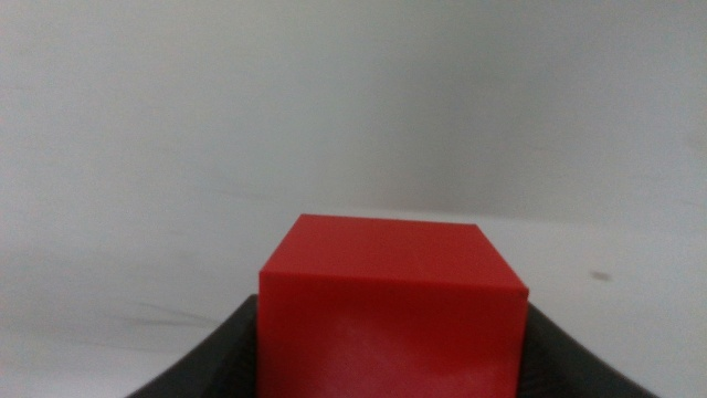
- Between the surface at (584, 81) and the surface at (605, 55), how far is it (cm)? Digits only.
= 1.1
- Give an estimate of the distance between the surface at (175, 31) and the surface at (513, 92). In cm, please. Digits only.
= 12.5
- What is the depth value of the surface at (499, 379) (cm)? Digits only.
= 10.3
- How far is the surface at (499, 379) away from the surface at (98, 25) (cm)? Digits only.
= 17.6
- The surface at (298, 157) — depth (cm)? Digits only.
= 19.1
